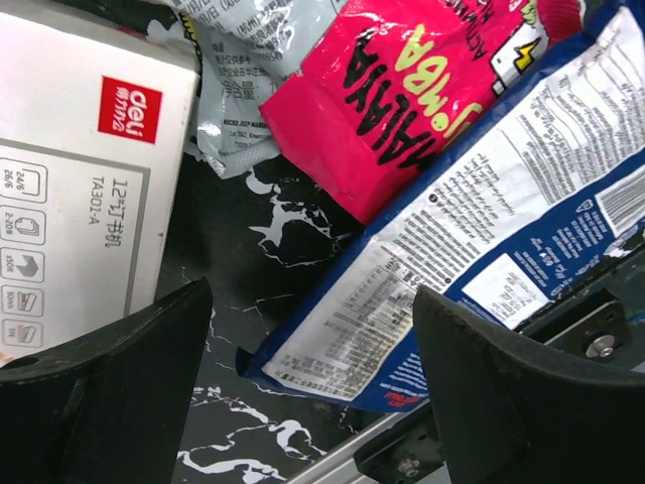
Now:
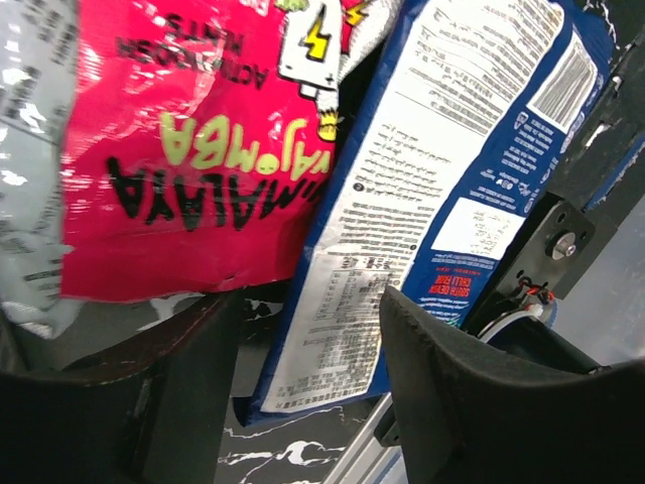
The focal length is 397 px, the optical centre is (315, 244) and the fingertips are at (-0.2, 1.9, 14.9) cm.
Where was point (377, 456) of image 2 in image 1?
[350, 478]
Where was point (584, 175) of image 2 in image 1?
[640, 290]
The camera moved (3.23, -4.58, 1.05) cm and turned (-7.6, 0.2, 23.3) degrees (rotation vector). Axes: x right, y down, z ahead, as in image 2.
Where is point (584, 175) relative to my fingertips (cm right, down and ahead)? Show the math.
Match in image 1: (640, 290)
Lens distortion: small
Corrected for the turn = (640, 290) rotated by (7.6, -0.2, -23.3) degrees = (624, 105)
Shift in y = 105 − 175 = -70 px
Pixels from centre = 105 − 244 = -139 px
Depth = (focal length × move down − pixels from centre × move ahead) / shift = (397 × (-4.58) − (-139) × 1.05) / (-70) = (-1818.26 − (-145.95)) / (-70) = -1672.31 / (-70) = 23.9 cm
Right of the camera ≈ 16.5 cm
Down from the camera ≈ -4.2 cm
From the fingertips = (right, down, depth) − fingertips = (16.5, -4.2, 23.9) − (-0.2, 1.9, 14.9) = (16.7, -6.1, 9.0) cm
Would the fingertips close on that exact spot? no
